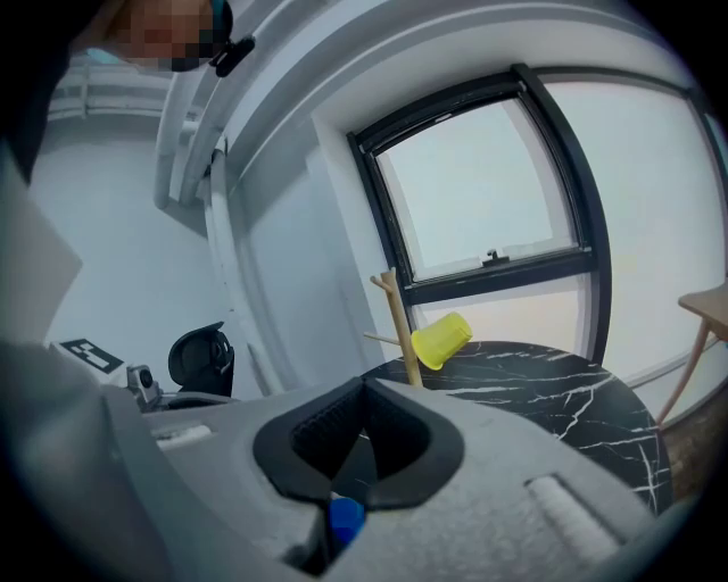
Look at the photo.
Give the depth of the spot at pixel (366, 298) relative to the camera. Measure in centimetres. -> 60.1 centimetres
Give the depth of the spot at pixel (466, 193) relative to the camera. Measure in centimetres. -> 64.8 centimetres
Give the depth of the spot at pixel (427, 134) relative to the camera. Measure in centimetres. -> 63.4 centimetres
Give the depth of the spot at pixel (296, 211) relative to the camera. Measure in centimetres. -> 69.4 centimetres
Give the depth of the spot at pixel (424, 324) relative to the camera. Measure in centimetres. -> 88.8 centimetres
